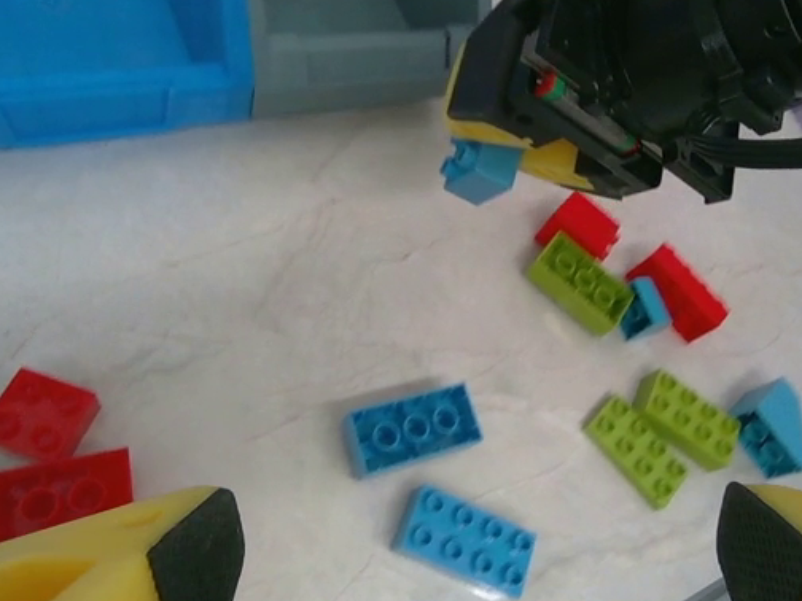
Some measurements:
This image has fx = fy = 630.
Report the blue brick located at column 449, row 535's offset above or below the gripper's aim line in the gripper's own frame.
0.162 metres down.
Could you work out the full three-part move from my fingertips to the blue bin located at column 110, row 19?
0.213 metres to the left / 0.052 metres up / 0.326 metres forward.
How far ahead of your fingertips is the blue brick located at column 449, row 535, counting only the way the gripper faces?
0.143 metres.
from the fingertips, is the green lego located at column 680, row 415 under 0.8 metres away
(yes/no)
Yes.
What is the fingertip distance to the green brick located at column 567, row 274?
0.303 metres.
Quick one: lateral offset from the jaws to the blue brick located at column 449, row 535?
0.012 metres to the left.
